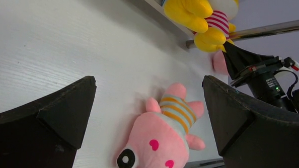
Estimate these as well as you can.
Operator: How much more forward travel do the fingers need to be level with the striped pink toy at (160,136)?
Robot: 1.6 cm
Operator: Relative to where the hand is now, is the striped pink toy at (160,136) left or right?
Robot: right
